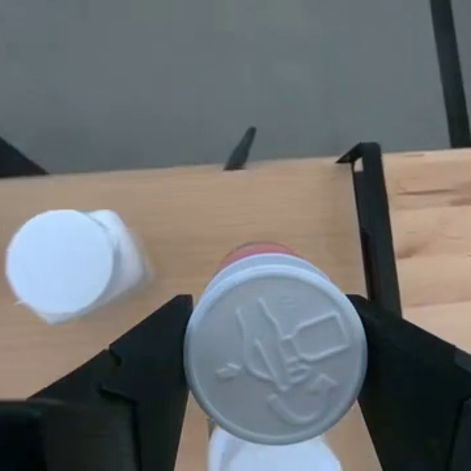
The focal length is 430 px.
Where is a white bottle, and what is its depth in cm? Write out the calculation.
Pixel: (66, 266)
Opposite edges: (11, 289), (128, 231)
Span in the image = √((128 - 11)² + (289 - 231)²) = 131 px
Real span ≈ 4.9 cm
Depth = focal length × real span / span in the image = 430 × 4.9 / 131 = 16.1 cm
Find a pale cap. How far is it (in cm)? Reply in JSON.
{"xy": [272, 347], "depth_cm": 8.8}
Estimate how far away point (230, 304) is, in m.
0.088
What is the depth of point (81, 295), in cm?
16.2
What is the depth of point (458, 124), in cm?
136.5
